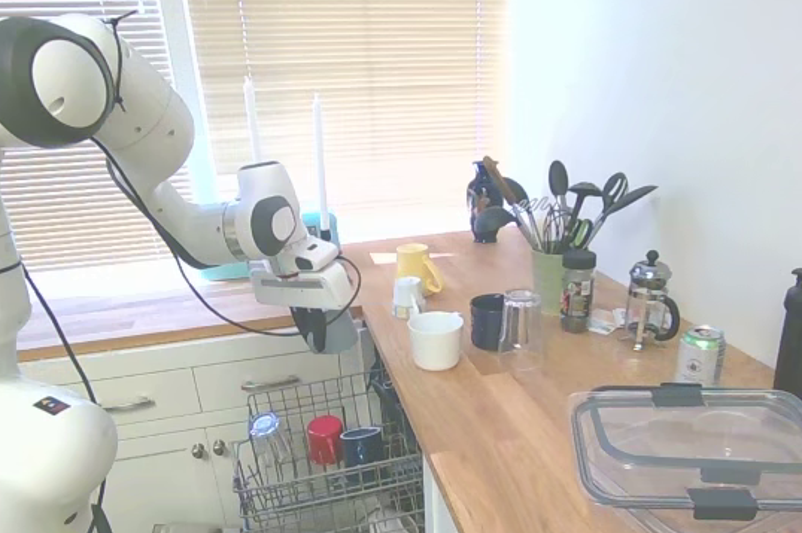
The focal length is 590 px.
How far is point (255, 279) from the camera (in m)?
1.060
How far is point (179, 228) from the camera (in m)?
0.862
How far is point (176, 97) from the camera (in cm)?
67.3
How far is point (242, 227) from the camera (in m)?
0.848
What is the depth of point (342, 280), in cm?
98.3
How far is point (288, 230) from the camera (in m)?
0.901
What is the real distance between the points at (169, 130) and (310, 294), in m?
0.400
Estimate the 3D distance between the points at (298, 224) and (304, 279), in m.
0.094
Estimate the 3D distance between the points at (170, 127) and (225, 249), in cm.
23.8
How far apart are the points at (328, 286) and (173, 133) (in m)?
0.368
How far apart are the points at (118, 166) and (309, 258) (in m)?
0.328
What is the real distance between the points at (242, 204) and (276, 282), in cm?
20.8
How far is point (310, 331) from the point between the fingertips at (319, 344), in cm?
3.4
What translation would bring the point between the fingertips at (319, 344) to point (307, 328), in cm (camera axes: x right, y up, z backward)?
-1.9, 3.1, 2.5
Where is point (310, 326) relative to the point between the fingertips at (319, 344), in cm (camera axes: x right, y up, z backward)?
-1.2, 3.4, 3.3
